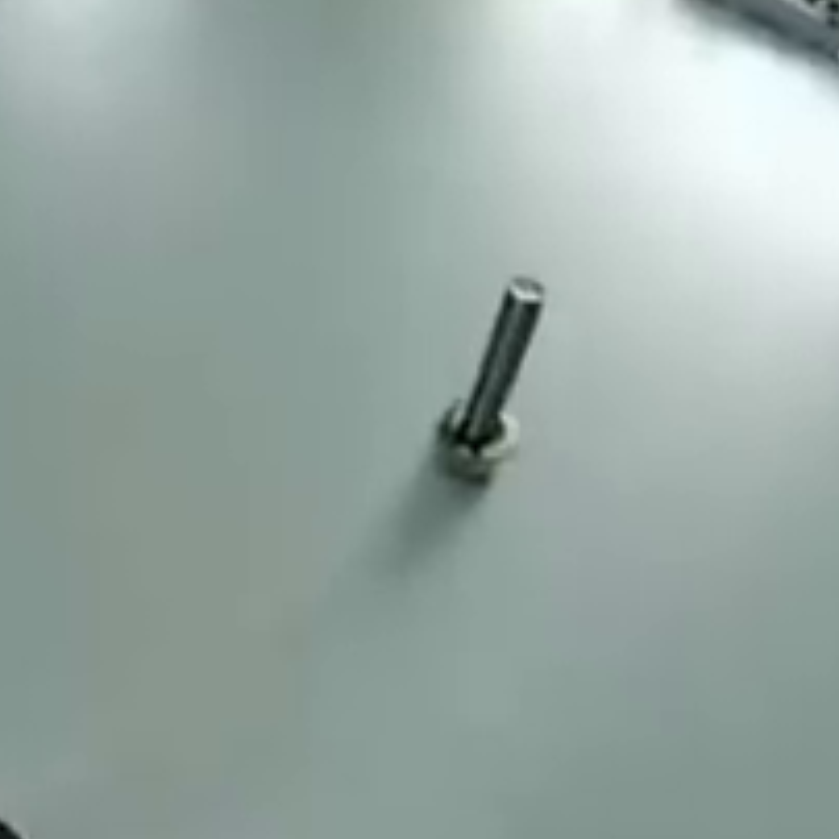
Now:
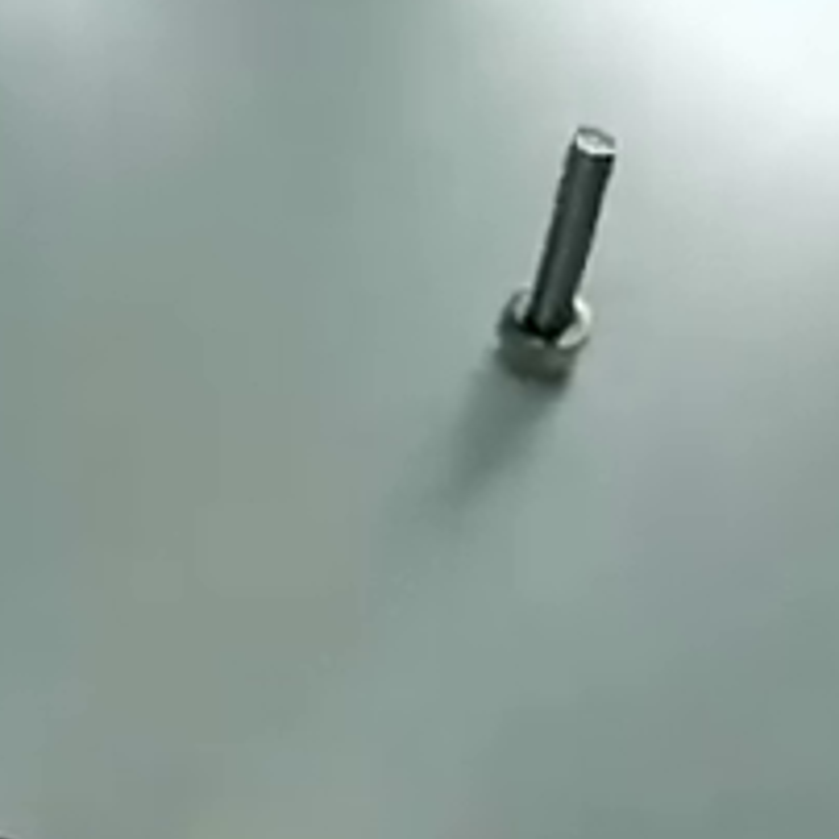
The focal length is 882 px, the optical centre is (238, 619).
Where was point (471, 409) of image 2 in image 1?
[409, 498]
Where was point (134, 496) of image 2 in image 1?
[120, 545]
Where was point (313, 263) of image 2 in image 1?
[290, 358]
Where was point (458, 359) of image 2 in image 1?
[402, 452]
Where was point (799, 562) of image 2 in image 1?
[691, 645]
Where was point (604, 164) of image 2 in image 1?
[533, 308]
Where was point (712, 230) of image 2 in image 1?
[648, 352]
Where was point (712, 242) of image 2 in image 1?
[646, 364]
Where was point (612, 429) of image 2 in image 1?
[535, 522]
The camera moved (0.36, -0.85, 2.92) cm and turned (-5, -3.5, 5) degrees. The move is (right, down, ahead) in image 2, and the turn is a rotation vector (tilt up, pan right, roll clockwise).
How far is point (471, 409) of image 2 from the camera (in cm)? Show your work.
Match in image 1: (409, 498)
Lens distortion: too large to triangulate
Estimated depth: about 18.2 cm
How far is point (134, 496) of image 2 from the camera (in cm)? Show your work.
Match in image 1: (120, 545)
Lens distortion: small
With the camera's turn undone = (120, 545) rotated by (5, 3.5, -5) degrees = (164, 476)
Shift in x = 164 - 134 = 30 px
Pixels from centre = 164 - 238 = -74 px
Depth = (focal length * move right - pixels from centre * move ahead) / shift = (882 * 0.36 - (-74) * 2.92) / 30 = (317.52 - (-216.08)) / 30 = 533.6 / 30 = 17.8 cm
